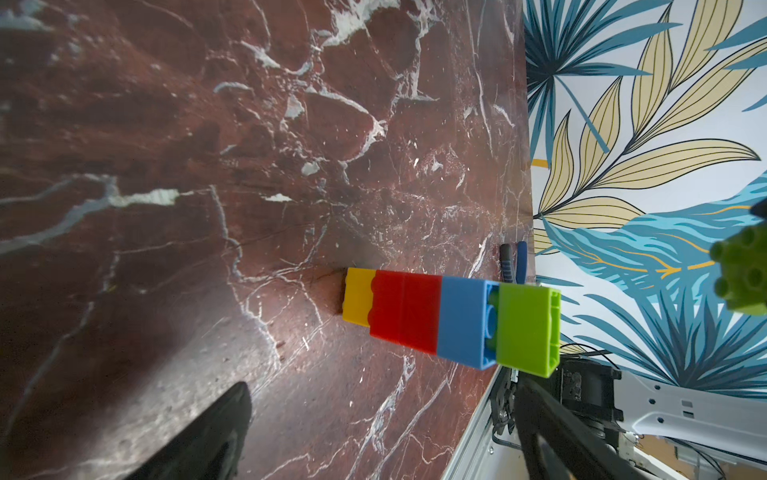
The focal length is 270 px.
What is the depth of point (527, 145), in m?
0.609
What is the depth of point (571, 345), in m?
0.706
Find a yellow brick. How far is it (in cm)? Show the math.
Position in the image: (359, 297)
Edge pixels: (355, 323), (361, 269)
Size in the image = sqrt((361 - 355)^2 + (323 - 269)^2) = 54 px
Physical size: about 3.2 cm
Depth = focal length * physical size / size in the image = 270 * 3.2 / 54 = 16.0 cm
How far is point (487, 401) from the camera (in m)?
0.401
